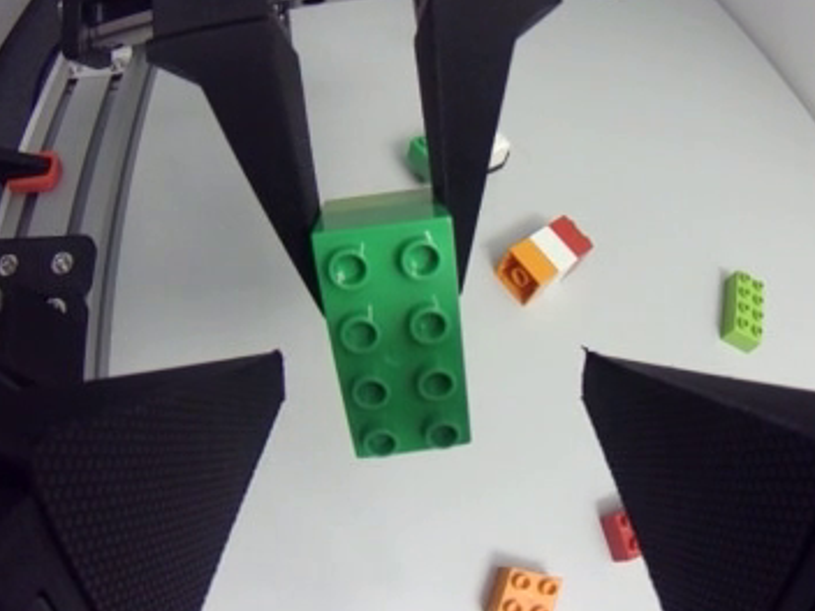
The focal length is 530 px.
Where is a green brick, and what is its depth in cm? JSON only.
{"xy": [380, 234], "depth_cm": 11.6}
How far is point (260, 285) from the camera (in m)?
0.316
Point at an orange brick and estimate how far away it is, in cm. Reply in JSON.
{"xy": [524, 591], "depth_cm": 22.7}
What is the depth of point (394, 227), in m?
0.117
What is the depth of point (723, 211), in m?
0.463
